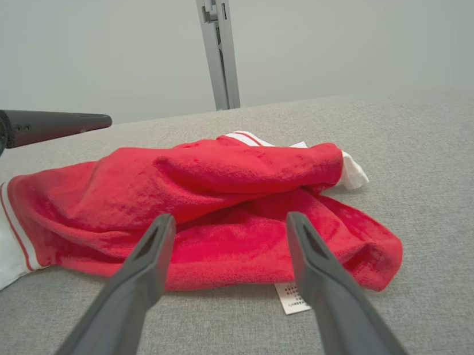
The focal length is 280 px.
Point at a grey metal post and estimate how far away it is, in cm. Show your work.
Location: (217, 50)
Endpoints: (205, 52), (233, 48)
Span in the image = √((233 - 205)² + (52 - 48)²) = 28 px
True span ≈ 7.6 cm
Distance from the camera = focal length × true span / span in the image = 280 × 7.6 / 28 = 76.0 cm
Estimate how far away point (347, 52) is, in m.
0.712
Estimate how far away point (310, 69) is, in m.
0.748
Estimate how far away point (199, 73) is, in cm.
78.4
